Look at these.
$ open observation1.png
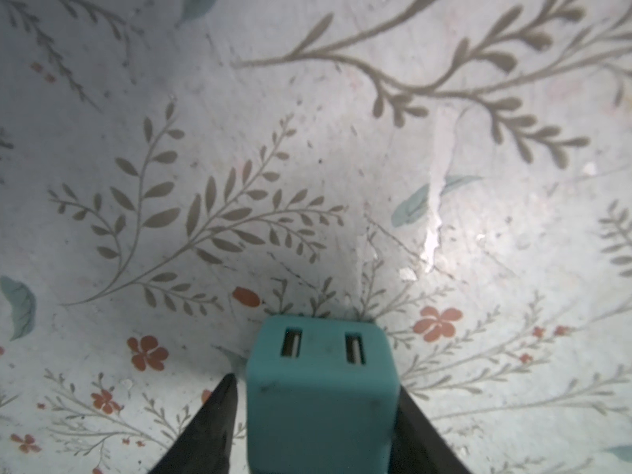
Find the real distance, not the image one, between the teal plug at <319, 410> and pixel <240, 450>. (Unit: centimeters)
7.2 centimetres
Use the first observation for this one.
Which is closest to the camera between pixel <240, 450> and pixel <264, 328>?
pixel <264, 328>
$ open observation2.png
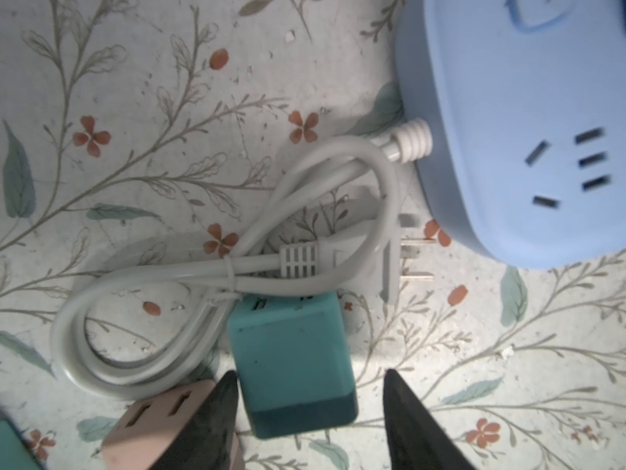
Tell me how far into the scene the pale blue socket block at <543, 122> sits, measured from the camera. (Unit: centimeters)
7.3 centimetres
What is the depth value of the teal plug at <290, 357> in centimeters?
8.9 centimetres
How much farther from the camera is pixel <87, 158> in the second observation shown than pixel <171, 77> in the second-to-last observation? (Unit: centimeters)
3.6 centimetres
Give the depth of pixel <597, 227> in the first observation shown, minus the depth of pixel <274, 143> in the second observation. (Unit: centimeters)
-2.8 centimetres
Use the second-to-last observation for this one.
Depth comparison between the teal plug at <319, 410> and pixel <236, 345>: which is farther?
pixel <236, 345>
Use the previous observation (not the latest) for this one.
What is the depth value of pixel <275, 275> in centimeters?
8.5 centimetres
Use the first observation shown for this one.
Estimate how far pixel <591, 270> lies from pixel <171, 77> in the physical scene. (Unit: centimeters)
12.6 centimetres
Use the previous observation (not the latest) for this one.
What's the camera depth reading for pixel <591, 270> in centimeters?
7.9 centimetres
